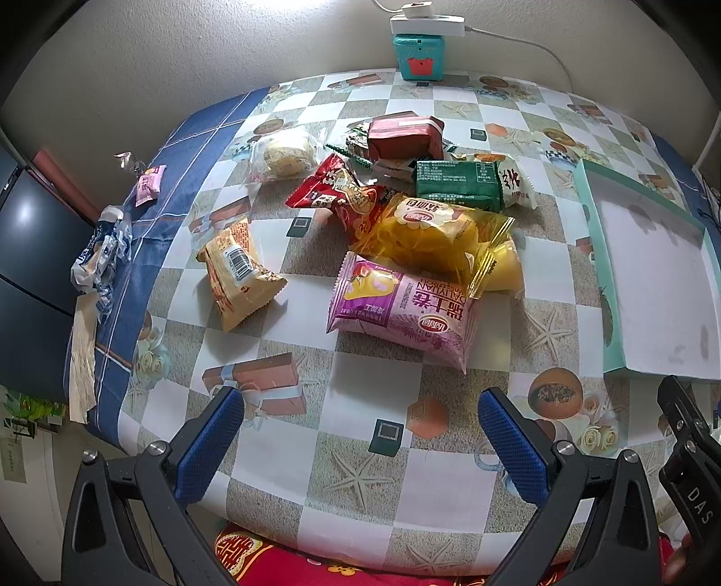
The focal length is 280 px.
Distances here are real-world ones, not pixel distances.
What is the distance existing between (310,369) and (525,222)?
0.229 metres

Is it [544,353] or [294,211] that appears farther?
[294,211]

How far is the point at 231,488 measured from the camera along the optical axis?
0.175m

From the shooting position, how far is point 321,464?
175 millimetres

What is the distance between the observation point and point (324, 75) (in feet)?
1.262

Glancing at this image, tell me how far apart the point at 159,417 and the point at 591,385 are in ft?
1.293

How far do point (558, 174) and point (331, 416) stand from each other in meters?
0.341

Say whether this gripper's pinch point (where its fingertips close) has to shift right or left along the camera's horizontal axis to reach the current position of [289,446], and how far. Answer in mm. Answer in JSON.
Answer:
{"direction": "left", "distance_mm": 52}

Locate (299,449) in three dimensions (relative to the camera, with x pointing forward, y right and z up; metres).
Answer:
(0.182, -0.044, -0.102)

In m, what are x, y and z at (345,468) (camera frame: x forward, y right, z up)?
(0.172, -0.010, -0.111)

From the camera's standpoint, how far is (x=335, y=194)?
0.687 feet

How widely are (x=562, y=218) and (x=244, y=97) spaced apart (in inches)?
24.63

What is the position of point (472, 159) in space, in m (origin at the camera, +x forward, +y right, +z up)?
(0.215, 0.106, 0.140)

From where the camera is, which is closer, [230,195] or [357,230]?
[357,230]

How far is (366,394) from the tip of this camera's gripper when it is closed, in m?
0.065

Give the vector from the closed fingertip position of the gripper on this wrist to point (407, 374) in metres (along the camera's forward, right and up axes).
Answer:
(0.060, 0.034, -0.011)

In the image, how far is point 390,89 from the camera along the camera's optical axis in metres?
0.335

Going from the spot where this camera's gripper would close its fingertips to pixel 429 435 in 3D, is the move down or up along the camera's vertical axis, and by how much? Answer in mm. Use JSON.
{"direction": "down", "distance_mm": 51}

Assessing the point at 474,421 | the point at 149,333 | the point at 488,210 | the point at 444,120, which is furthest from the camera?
the point at 444,120

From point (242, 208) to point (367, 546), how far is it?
348mm

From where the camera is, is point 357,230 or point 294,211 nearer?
point 357,230

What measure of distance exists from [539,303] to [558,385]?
0.068 metres

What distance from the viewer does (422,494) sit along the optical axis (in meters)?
0.156

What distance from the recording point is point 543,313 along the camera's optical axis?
0.186 meters

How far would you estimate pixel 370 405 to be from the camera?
0.187 meters

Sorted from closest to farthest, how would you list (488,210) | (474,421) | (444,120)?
(474,421) → (488,210) → (444,120)

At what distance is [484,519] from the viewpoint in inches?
5.46
